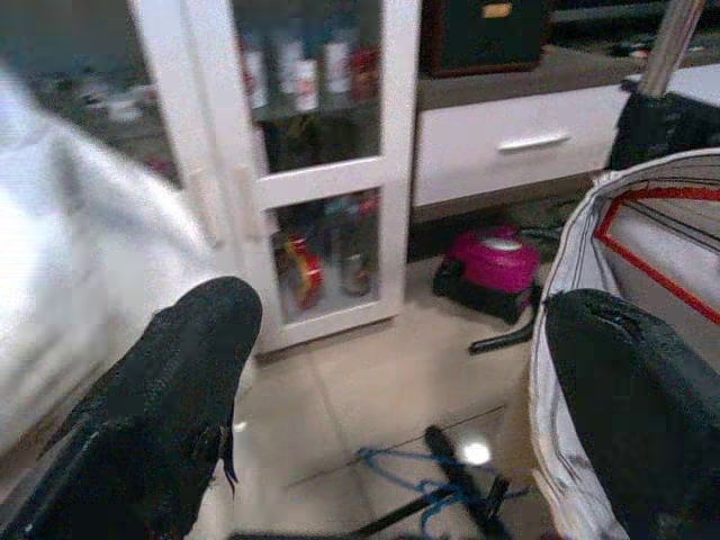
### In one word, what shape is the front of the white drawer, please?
Rectangular

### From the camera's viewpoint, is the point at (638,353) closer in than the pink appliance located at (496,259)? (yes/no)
Yes.

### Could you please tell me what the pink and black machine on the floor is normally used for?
Vacuuming floors

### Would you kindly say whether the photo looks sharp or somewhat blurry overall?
Somewhat blurry

